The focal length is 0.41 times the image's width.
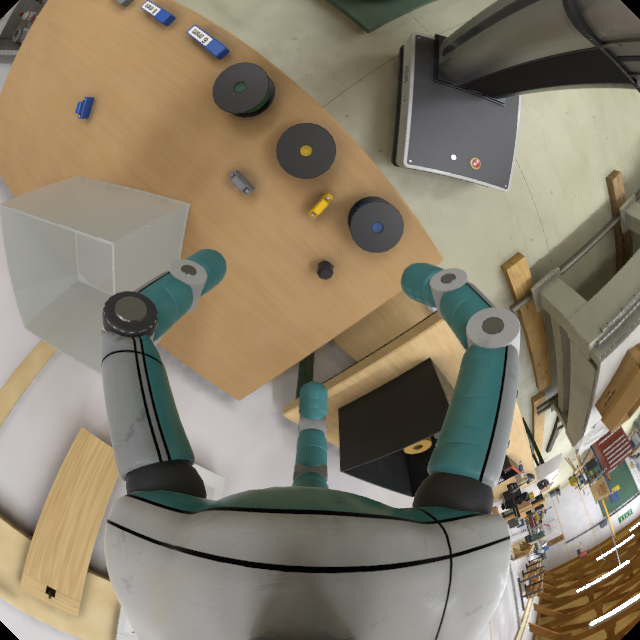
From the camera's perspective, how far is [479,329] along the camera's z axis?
69 mm

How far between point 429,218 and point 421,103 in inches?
22.66

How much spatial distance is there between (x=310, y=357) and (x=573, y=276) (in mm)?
1889

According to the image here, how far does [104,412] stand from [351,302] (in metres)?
0.55

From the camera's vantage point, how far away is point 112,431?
1.70 inches

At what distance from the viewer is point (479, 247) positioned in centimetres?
119.7

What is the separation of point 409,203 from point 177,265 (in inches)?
48.34

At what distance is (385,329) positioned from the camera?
124.3 cm

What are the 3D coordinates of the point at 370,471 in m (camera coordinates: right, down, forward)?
(0.143, 0.428, 0.655)

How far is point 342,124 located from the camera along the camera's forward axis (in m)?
0.91

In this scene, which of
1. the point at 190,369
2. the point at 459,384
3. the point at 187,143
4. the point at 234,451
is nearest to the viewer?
the point at 459,384

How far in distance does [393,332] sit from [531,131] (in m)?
1.34

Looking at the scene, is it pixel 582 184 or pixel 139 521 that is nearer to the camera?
pixel 139 521

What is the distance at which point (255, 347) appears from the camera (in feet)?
1.82

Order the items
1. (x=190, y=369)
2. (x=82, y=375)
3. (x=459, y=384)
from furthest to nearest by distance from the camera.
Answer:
(x=190, y=369) > (x=82, y=375) > (x=459, y=384)

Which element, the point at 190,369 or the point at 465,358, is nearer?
the point at 465,358

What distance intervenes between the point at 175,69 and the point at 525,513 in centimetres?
540.4

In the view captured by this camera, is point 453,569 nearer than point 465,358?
Yes

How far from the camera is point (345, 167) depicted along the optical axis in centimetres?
35.1

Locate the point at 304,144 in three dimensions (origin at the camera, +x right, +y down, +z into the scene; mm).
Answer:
(-20, -229, 293)

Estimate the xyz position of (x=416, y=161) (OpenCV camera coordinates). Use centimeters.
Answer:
(34.3, -56.3, 78.1)

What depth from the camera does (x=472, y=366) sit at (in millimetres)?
62

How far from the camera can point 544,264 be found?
1.21 meters
